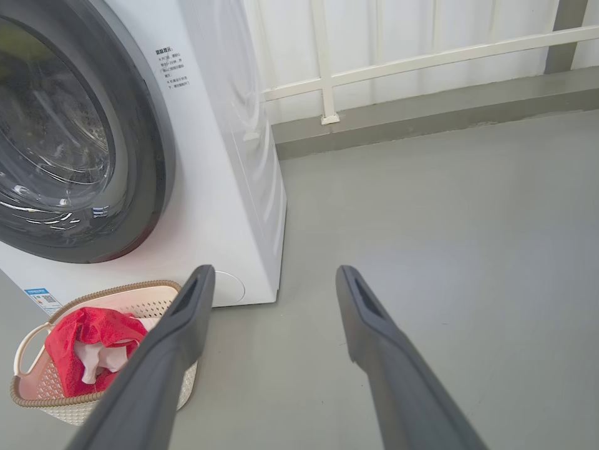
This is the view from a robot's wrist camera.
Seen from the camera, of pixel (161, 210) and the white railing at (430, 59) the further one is the white railing at (430, 59).
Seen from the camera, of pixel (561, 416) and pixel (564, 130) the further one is pixel (564, 130).
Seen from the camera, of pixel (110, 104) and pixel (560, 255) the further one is pixel (560, 255).
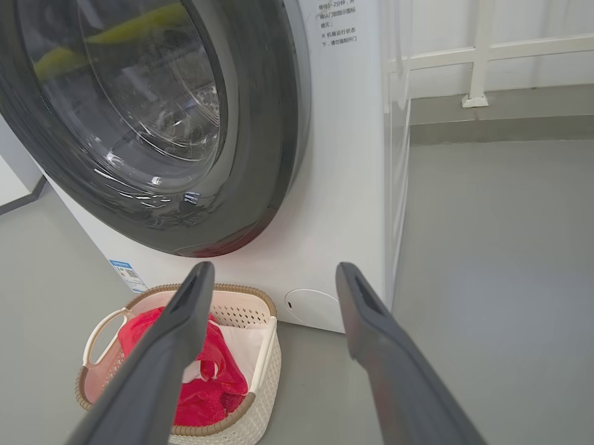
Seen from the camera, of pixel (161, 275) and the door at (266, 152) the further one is pixel (161, 275).
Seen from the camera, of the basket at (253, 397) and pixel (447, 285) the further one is pixel (447, 285).
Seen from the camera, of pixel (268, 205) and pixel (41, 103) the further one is pixel (41, 103).
